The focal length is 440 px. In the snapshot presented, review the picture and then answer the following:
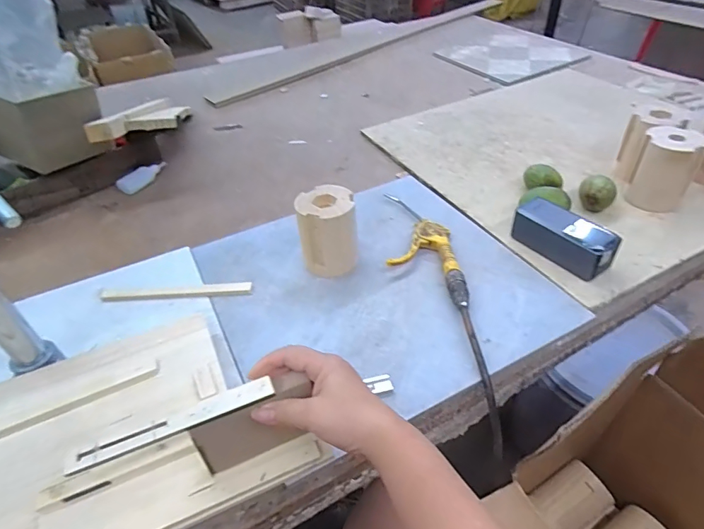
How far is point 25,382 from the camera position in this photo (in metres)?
0.46

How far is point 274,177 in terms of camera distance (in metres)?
0.81

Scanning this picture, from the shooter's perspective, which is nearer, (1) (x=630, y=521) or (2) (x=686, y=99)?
(1) (x=630, y=521)

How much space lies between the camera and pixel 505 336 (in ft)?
1.67

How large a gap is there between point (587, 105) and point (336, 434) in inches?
36.85

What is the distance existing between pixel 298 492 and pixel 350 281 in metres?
0.27

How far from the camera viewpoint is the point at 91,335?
541 mm

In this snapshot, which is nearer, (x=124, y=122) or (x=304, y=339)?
(x=304, y=339)

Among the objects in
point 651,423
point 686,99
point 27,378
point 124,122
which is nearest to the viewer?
point 27,378

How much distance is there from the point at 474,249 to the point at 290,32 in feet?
5.49

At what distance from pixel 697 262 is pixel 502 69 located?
2.323 ft

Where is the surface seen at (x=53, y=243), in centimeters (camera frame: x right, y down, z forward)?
(-48.2, -3.4, 70.6)

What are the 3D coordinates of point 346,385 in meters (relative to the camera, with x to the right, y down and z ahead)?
(-0.004, 0.090, 0.327)

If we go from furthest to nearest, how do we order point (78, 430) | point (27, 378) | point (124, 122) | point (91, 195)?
point (91, 195)
point (124, 122)
point (27, 378)
point (78, 430)

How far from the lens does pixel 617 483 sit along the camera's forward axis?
0.69 metres

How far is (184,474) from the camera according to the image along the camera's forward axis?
14.48 inches

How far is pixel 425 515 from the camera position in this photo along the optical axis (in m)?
0.28

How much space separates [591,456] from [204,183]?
0.82 m

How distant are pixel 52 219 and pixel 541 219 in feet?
2.56

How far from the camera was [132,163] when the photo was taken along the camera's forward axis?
82.2 centimetres

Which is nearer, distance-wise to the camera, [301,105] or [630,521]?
[630,521]

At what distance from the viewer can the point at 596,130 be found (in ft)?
2.80

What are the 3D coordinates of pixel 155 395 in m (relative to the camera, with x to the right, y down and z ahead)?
(-0.196, 0.131, 0.437)
